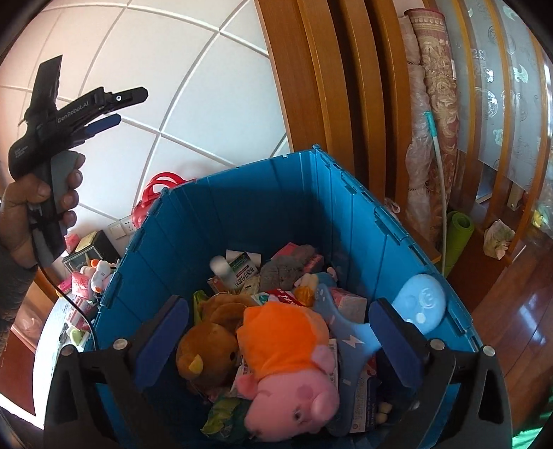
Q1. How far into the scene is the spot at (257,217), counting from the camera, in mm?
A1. Roughly 586 mm.

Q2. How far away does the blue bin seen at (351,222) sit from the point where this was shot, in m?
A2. The blue bin seen at (351,222) sits about 0.340 m away.

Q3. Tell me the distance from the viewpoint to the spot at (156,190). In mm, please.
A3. Looks like 717 mm.

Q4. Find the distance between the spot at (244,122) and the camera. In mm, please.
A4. 718 mm.

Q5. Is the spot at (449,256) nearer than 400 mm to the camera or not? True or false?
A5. False

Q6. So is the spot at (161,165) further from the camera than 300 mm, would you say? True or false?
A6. True

